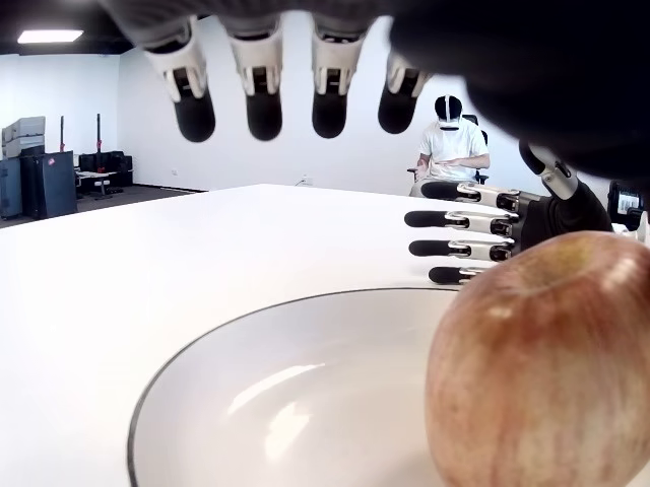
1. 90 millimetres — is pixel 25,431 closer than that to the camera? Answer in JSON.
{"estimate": false}
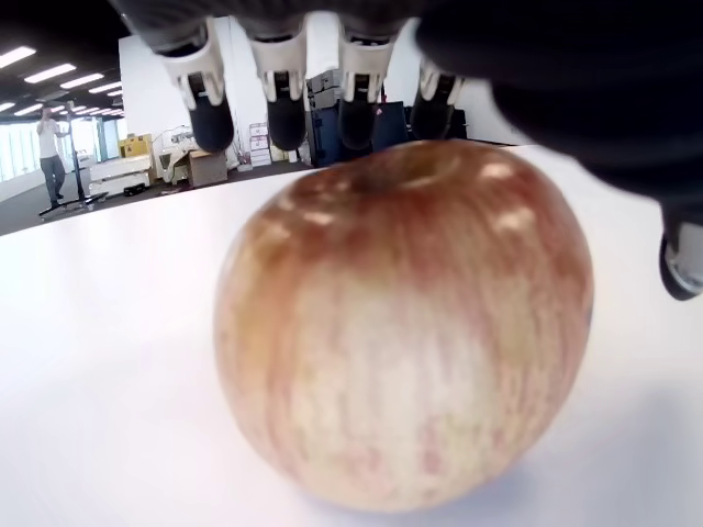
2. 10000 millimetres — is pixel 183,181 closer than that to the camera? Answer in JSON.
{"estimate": true}
